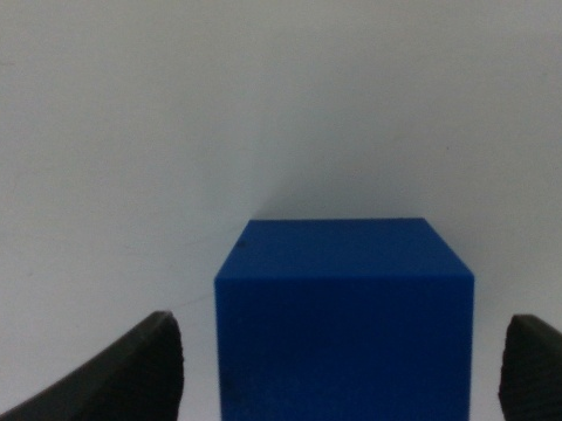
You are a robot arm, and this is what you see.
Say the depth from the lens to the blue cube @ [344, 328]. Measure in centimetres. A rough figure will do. 11
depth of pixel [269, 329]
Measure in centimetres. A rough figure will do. 11
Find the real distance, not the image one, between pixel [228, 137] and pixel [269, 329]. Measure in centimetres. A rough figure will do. 7
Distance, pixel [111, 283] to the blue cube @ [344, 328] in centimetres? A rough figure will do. 8
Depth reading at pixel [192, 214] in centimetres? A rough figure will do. 16
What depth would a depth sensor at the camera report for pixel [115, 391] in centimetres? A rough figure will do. 9
